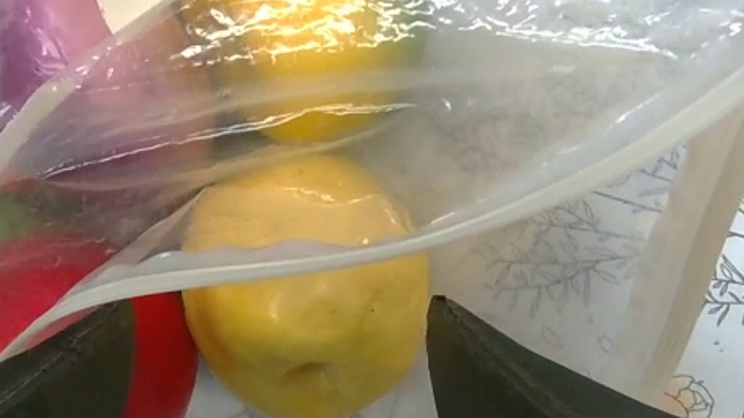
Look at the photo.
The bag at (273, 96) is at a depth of 16.2 cm.
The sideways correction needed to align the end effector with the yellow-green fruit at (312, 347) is 0.8 cm to the right.
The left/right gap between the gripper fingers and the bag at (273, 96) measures 0.2 cm to the left.
